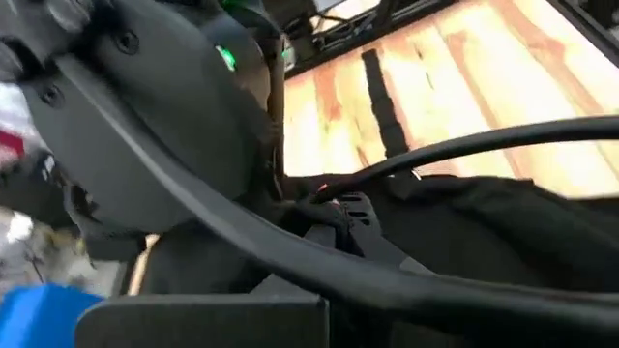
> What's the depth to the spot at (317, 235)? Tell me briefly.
The spot at (317, 235) sits about 0.087 meters away.
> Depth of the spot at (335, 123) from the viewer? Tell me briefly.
Close to 0.498 meters.
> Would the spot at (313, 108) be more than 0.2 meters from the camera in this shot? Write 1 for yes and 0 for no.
1
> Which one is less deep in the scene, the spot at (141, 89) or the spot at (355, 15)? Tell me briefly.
Pretty sure it's the spot at (141, 89).
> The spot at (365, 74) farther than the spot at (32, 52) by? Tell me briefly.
About 0.440 meters.
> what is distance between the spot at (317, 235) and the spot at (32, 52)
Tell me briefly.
My estimate is 0.092 meters.
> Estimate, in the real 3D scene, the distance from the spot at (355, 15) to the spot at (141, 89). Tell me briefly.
Somewhere around 0.534 meters.
